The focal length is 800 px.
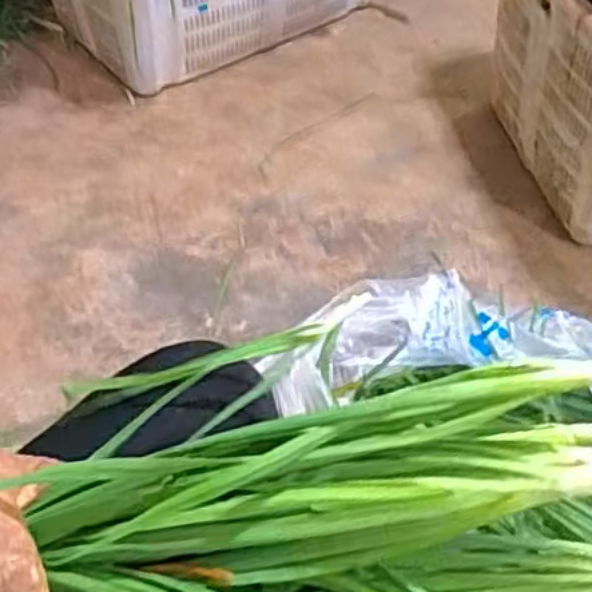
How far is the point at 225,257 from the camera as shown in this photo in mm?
1218

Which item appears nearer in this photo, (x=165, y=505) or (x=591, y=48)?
(x=165, y=505)

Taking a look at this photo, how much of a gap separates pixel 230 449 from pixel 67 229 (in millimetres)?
1008

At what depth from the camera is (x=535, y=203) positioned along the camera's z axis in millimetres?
1317

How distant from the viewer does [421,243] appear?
119.3 cm

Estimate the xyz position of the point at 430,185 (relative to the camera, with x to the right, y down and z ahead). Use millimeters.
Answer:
(214, -181, 1286)

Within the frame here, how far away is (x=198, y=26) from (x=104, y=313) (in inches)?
24.17

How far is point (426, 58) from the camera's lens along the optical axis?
162.4cm

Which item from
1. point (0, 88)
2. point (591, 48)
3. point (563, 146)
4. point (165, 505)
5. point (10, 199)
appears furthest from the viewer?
point (0, 88)

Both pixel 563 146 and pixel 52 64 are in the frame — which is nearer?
pixel 563 146

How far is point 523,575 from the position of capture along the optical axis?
0.345 meters

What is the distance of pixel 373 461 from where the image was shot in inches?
12.41

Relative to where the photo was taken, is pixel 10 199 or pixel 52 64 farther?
pixel 52 64

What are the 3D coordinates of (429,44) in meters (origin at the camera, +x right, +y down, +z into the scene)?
(0.280, -0.526, 1.631)

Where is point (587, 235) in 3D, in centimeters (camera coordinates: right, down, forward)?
(42.7, -9.5, 121.5)

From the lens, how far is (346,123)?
1.439 metres

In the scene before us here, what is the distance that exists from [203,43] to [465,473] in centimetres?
130.2

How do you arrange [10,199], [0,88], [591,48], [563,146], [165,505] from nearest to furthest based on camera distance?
1. [165,505]
2. [591,48]
3. [563,146]
4. [10,199]
5. [0,88]

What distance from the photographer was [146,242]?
48.27 inches

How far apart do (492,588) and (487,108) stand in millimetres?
1248

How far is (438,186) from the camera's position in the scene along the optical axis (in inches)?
50.50

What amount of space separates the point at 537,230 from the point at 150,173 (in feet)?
2.069

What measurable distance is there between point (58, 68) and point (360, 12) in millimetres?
678
